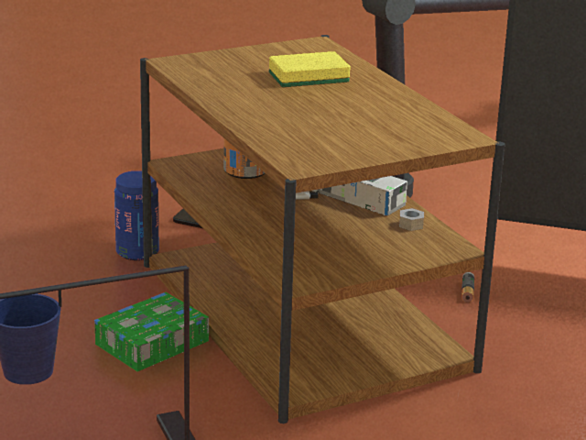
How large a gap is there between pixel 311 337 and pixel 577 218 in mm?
481

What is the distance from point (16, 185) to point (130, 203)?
37.3 centimetres

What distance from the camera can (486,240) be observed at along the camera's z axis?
1.808 m

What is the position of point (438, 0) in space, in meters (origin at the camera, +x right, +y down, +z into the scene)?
(0.237, -0.359, 2.276)

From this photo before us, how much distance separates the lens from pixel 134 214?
6.966ft

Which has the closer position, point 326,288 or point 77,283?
point 77,283

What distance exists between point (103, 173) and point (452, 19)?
1218 mm

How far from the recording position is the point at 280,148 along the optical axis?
1.717 meters

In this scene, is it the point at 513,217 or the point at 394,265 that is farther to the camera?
the point at 513,217

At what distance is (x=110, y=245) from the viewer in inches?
86.99

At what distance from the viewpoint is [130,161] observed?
251.5cm

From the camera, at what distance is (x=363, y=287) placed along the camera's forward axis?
5.727ft

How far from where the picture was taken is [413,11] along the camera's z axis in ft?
7.377

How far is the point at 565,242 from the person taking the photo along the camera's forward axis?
7.438ft

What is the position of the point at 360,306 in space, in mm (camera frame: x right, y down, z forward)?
(97, 125, 2015)

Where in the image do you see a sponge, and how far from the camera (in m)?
(309, 69), 1.917 m

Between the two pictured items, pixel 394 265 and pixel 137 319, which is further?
pixel 137 319

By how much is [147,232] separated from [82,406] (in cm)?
39.9

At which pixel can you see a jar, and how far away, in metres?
(134, 215), 2.124 metres
